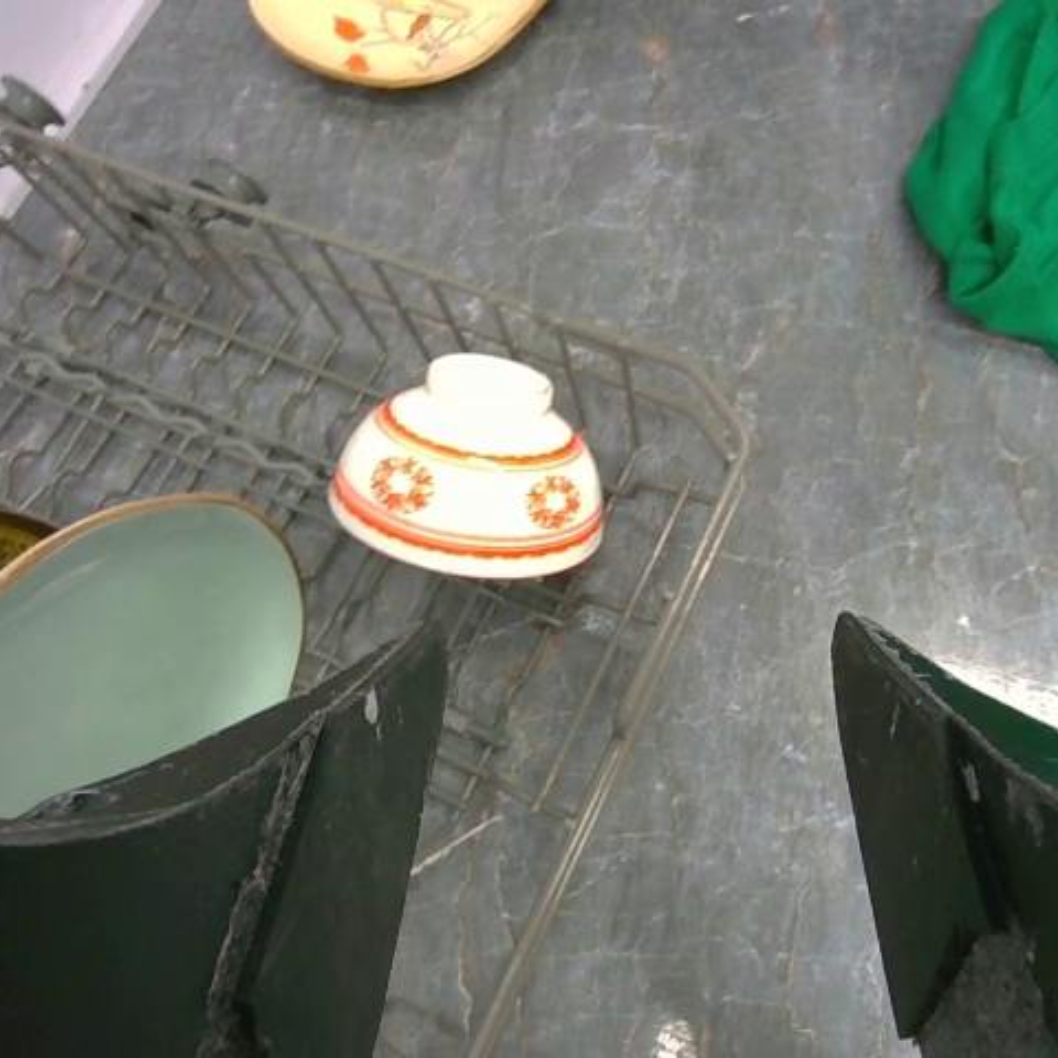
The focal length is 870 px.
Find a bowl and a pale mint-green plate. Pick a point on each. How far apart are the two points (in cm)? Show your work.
Bowl: at (466, 479), depth ~ 31.5 cm
Pale mint-green plate: at (142, 629), depth ~ 29.4 cm
Difference in the image plane ~ 11.9 cm
Depth difference = 31.5 - 29.4 = 2.1 cm
Total distance = sqrt(difference in the image plane**2 + depth difference**2) = sqrt(11.9**2 + 2.1**2) = 12.1 cm
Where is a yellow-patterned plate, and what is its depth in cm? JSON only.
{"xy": [362, 42], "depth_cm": 51.7}
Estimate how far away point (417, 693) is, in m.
0.131
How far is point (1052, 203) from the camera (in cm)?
40.6
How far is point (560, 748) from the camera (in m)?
0.373
